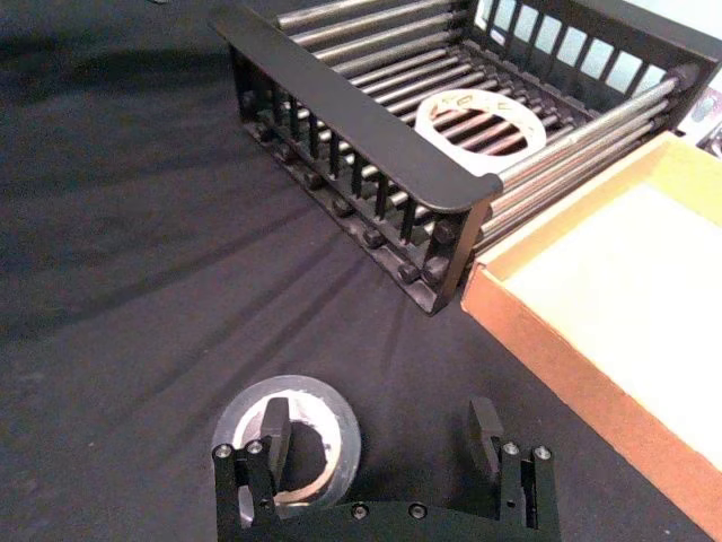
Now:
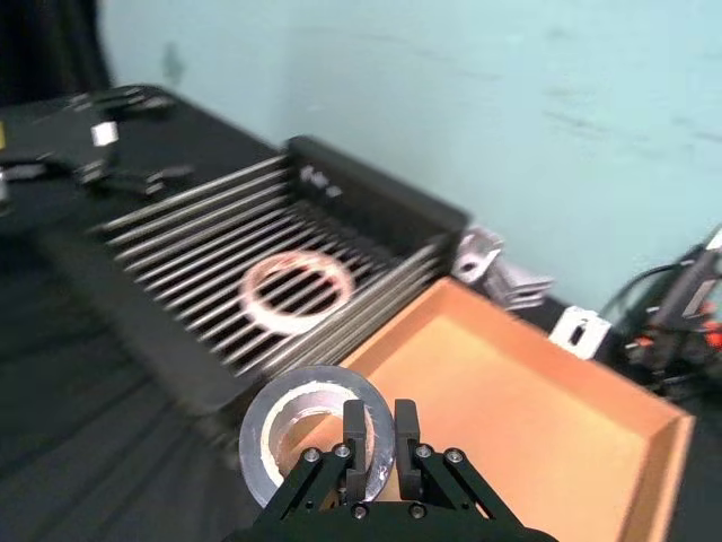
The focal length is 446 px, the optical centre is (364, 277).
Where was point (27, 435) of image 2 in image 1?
[196, 242]
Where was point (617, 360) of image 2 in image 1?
out of view
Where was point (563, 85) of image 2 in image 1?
out of view
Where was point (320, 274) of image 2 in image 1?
[504, 118]
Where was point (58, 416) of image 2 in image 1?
[224, 228]
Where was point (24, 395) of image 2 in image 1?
[188, 205]
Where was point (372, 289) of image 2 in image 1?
[611, 116]
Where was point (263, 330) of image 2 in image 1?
hidden
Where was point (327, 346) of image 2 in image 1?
[551, 177]
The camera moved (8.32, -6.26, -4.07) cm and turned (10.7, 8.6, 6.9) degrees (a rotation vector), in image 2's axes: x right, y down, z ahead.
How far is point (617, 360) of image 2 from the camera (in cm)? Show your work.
In image 1: out of view, so can't triangulate
Estimated depth: about 38.8 cm
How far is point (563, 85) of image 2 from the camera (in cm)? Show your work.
In image 1: out of view, so can't triangulate
Estimated depth: about 36.8 cm
